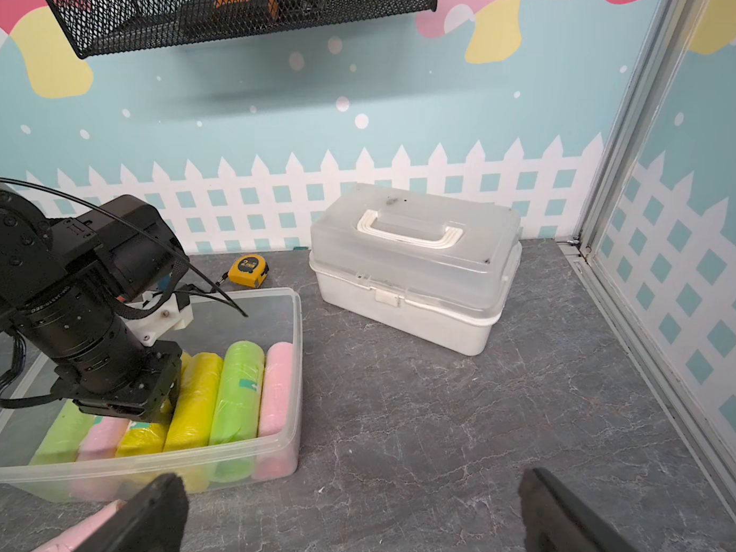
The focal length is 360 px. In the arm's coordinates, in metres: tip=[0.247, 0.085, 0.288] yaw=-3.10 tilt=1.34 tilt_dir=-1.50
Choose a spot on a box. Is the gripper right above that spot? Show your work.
Box: pixel (109, 479)
Spot straight below the gripper: below the picture
Error right in the picture: about -0.242 m
Error up in the picture: about 0.108 m
Picture right, in the arm's axes = (cos(yaw), sin(yaw)) = (cos(-3.10), sin(-3.10)) = (-0.999, -0.042)
Picture up, in the arm's axes = (-sin(yaw), cos(yaw)) = (0.042, -0.999)
Move = error right * picture right + error up * picture up = -0.242 * (-0.999, -0.042) + 0.108 * (0.042, -0.999) = (0.246, -0.098) m
Goal = tip + move = (0.247, 0.085) + (0.246, -0.098) = (0.493, -0.013) m
Distance to move = sqrt(0.246^2 + (-0.098)^2) = 0.265 m
Lined up (within 0.02 m)? 0.265 >= 0.02, so no
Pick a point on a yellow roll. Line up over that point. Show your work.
Yellow roll: pixel (202, 372)
Spot straight below the gripper: below the picture
Error right in the picture: about -0.196 m
Error up in the picture: about 0.226 m
Picture right, in the arm's axes = (cos(yaw), sin(yaw)) = (cos(-3.10), sin(-3.10)) = (-0.999, -0.042)
Picture up, in the arm's axes = (-sin(yaw), cos(yaw)) = (0.042, -0.999)
Move = error right * picture right + error up * picture up = -0.196 * (-0.999, -0.042) + 0.226 * (0.042, -0.999) = (0.205, -0.218) m
Goal = tip + move = (0.247, 0.085) + (0.205, -0.218) = (0.452, -0.133) m
Distance to move = sqrt(0.205^2 + (-0.218)^2) = 0.299 m
Lined up before the move (within 0.02 m)? 0.299 >= 0.02, so no
